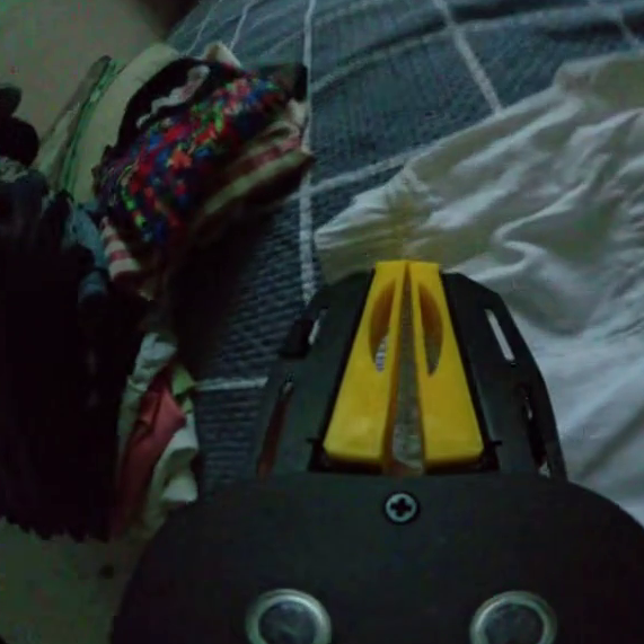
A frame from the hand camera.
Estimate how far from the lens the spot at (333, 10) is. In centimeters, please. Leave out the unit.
40.2
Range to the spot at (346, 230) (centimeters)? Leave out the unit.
22.6
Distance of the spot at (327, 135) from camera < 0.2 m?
no
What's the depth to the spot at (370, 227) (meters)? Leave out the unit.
0.222
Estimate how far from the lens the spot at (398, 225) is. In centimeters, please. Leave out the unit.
21.7
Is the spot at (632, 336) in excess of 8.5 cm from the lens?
yes
